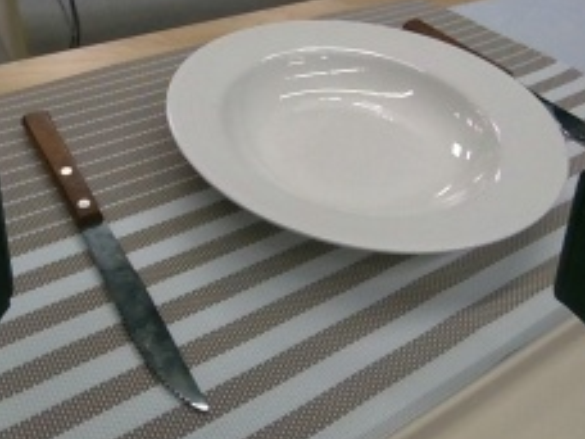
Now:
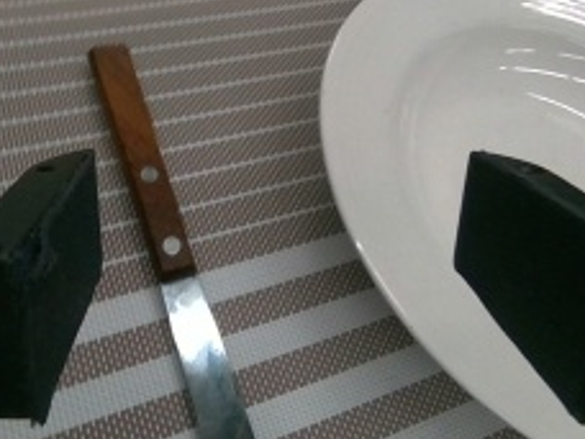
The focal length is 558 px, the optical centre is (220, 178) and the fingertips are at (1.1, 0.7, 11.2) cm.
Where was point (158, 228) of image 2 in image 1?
[75, 198]
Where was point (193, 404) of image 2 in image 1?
[109, 289]
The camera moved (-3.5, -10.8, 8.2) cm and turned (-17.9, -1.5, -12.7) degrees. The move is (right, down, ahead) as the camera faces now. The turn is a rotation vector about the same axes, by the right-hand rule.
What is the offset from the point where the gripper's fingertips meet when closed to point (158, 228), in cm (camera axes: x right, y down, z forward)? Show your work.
In image 1: (75, 198)
Lens distortion: small
Corrected for the turn = (75, 198) rotated by (17.9, 1.5, 12.7) degrees = (103, -11)
Shift in y = -11 − 228 = -239 px
Pixels from centre = -11 − 178 = -189 px
Depth = (focal length × move down − pixels from centre × move ahead) ÷ shift = (558 × (-10.8) − (-189) × 8.2) ÷ (-239) = (-6026.4 − (-1549.8)) ÷ (-239) = -4476.6 ÷ (-239) = 18.7 cm
Right of the camera = (x − centre x) × depth ÷ focal length = (158 − 220) × 18.7 ÷ 558 = -2.1 cm
Down from the camera = (y − centre y) × depth ÷ focal length = (228 − 178) × 18.7 ÷ 558 = 1.7 cm
Offset = (right, down, depth) − fingertips = (-2.1, 1.7, 18.7) − (1.1, 0.7, 11.2) = (-3.2, 1.0, 7.5) cm
Between the fingers? no
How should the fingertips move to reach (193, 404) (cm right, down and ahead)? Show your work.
In image 1: (109, 289)
Lens distortion: small
Corrected for the turn = (109, 289) rotated by (17.9, 1.5, 12.7) degrees = (123, 89)
Shift in y = 89 − 404 = -315 px
Pixels from centre = 89 − 178 = -89 px
Depth = (focal length × move down − pixels from centre × move ahead) ÷ shift = (558 × (-10.8) − (-89) × 8.2) ÷ (-315) = (-6026.4 − (-729.8)) ÷ (-315) = -5296.6 ÷ (-315) = 16.8 cm
Right of the camera = (x − centre x) × depth ÷ focal length = (193 − 220) × 16.8 ÷ 558 = -0.8 cm
Down from the camera = (y − centre y) × depth ÷ focal length = (404 − 178) × 16.8 ÷ 558 = 6.8 cm
Offset = (right, down, depth) − fingertips = (-0.8, 6.8, 16.8) − (1.1, 0.7, 11.2) = (-1.9, 6.1, 5.6) cm
Between the fingers? no
